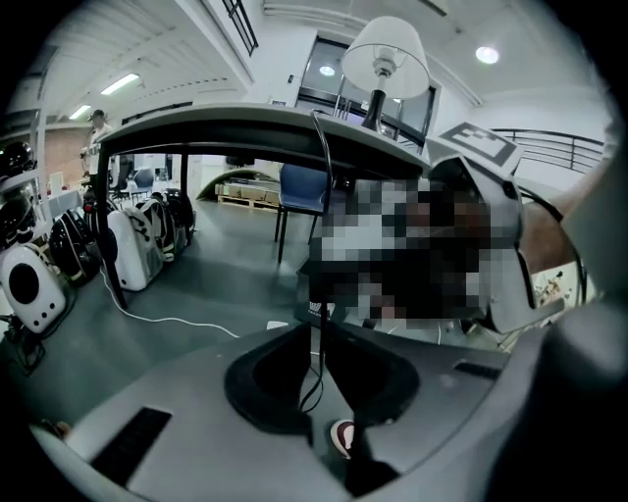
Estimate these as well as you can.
### Could you check if pixel 201,225 is closer to the camera than 9ft?
Yes

### Would you say pixel 299,215 sits under 20ft away from the camera?
Yes

### Camera distance of pixel 229,131, in feet? Tell me briefly.
Looking through the camera, pixel 229,131 is about 0.8ft away.

### From this vantage point, how far off is the table at 244,124, in feet? Tell me briefly.
From the viewpoint of this photo, the table at 244,124 is 0.7ft away.

### Which sits further from the lens, pixel 219,127 or pixel 209,215? Tell me briefly.
When pixel 209,215 and pixel 219,127 are compared by camera distance, the farther is pixel 209,215.

### Measured from the camera, is pixel 249,195 farther than pixel 277,238?
Yes

### how far pixel 277,238 from the table at 244,124
(in feet) Tell me briefly.
The segment joining pixel 277,238 and the table at 244,124 has a length of 3.8ft.

